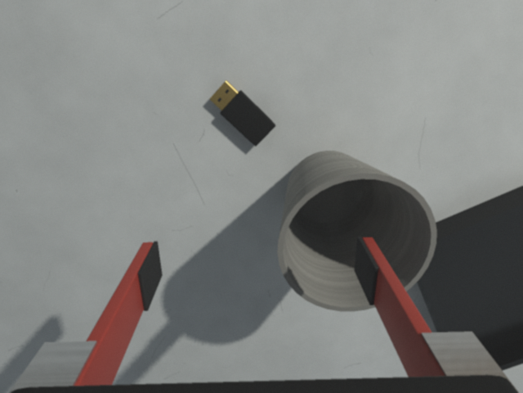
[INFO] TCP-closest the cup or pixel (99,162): the cup
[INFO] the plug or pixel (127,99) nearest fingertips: the plug
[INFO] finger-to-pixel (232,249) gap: 0.125 meters
